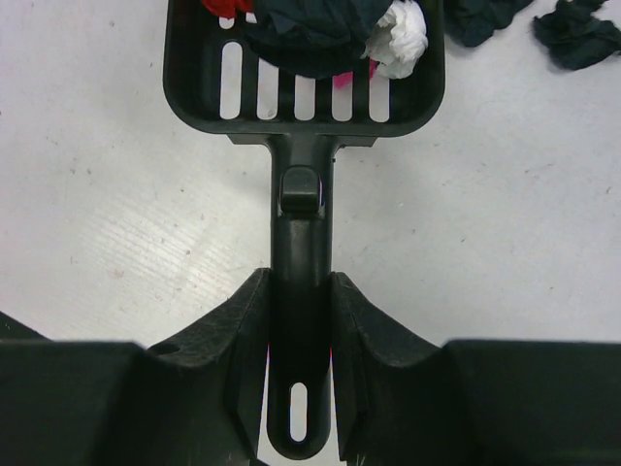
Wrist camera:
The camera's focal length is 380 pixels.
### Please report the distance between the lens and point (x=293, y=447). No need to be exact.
approximately 127 millimetres

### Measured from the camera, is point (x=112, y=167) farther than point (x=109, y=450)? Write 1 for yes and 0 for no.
1

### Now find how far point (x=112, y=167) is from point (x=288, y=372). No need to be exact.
approximately 209 millimetres

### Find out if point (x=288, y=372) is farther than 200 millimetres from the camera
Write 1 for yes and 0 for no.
0

